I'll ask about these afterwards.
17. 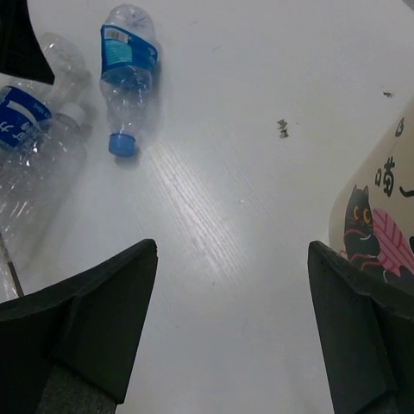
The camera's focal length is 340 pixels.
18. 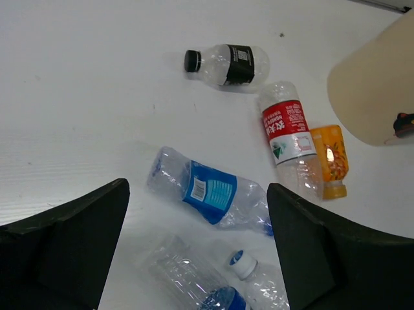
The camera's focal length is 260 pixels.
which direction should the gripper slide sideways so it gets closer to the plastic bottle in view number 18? right
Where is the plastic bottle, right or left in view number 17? left
